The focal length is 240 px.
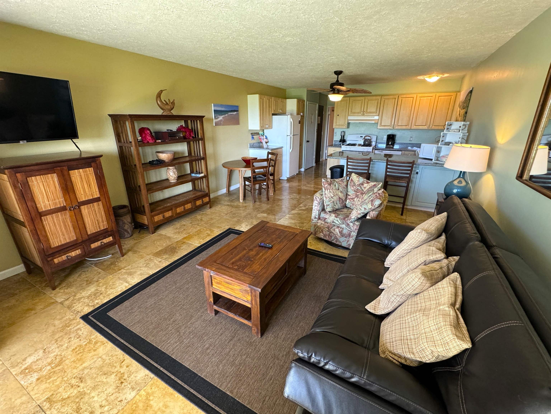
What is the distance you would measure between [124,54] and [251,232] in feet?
9.69

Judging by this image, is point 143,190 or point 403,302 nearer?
point 403,302

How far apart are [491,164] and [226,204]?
3987 mm

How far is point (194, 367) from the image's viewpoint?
163 centimetres

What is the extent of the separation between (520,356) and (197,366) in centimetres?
170

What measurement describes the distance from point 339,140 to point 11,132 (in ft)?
21.9

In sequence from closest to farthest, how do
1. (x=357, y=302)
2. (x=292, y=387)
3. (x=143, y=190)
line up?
(x=292, y=387) < (x=357, y=302) < (x=143, y=190)

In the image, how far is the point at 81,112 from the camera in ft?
9.30

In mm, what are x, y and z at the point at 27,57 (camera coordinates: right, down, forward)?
(-2468, -1484, 2381)

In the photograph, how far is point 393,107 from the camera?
5977 millimetres

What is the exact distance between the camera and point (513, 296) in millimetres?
971

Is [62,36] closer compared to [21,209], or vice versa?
[21,209]

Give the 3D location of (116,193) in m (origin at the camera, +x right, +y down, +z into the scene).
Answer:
(-2.27, -0.19, 3.41)

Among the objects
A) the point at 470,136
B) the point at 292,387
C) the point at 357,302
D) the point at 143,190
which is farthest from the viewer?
the point at 470,136

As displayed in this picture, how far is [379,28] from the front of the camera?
2.34m

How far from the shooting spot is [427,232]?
1.76 m

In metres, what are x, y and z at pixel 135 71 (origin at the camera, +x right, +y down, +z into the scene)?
(-1.94, -1.88, 3.31)

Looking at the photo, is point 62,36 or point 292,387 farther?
point 62,36

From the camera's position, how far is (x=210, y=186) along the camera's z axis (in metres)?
5.02

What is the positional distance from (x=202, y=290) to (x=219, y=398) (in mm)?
1046

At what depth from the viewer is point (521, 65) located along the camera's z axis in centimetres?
229

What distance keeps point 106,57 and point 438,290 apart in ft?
13.4

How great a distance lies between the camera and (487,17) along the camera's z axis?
212 cm
